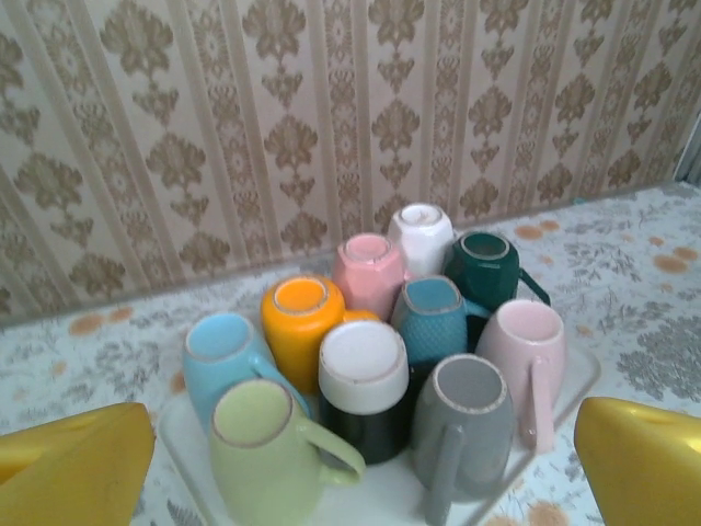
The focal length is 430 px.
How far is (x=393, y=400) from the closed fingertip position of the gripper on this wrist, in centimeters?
25.0

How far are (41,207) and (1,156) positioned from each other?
2.60 inches

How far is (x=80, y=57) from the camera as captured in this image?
0.43 meters

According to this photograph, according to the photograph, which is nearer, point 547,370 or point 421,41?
point 547,370

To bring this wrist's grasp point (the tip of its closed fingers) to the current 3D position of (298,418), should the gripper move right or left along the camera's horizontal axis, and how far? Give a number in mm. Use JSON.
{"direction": "left", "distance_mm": 40}

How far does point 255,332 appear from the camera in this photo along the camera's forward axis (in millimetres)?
361

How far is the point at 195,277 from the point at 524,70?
54.1 centimetres

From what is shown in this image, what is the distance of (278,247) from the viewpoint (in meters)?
0.62

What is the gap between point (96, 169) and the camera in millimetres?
492

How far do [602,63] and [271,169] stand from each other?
49.5 cm

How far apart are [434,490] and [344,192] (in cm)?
40.6

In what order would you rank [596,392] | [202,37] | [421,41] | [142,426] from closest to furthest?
[142,426] → [596,392] → [202,37] → [421,41]

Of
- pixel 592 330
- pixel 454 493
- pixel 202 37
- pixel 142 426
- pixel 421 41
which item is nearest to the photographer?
pixel 142 426

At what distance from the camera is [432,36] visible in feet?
1.69

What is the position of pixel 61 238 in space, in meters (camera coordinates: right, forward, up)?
(-0.364, 0.525, 0.031)

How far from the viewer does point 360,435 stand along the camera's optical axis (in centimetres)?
34.1

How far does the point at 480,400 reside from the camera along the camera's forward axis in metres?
0.29

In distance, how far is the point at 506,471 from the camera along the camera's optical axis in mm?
353

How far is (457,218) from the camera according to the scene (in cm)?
68.9

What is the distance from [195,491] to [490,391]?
256 millimetres

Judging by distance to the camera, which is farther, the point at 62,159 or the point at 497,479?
the point at 62,159

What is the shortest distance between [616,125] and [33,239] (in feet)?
2.78

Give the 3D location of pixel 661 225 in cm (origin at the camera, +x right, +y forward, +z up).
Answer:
(46.1, 63.5, 5.8)

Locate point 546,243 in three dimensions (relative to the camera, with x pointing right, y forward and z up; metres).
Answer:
(0.276, 0.611, 0.029)

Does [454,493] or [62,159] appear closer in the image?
[454,493]

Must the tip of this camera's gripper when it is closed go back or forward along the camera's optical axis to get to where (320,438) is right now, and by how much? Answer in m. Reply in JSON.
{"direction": "forward", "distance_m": 0.207}

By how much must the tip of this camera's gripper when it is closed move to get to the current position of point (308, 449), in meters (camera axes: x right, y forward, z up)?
(-0.035, 0.210, -0.099)
